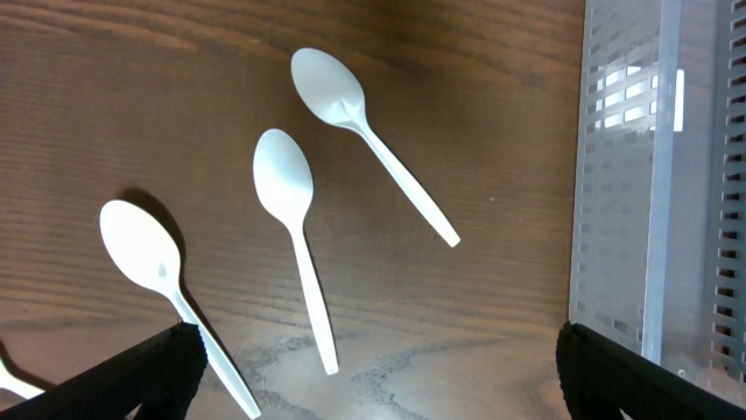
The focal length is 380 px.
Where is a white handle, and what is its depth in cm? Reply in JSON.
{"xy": [309, 281], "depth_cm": 25.5}
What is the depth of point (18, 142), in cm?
23.8
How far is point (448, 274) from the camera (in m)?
0.264
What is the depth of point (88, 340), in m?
0.244
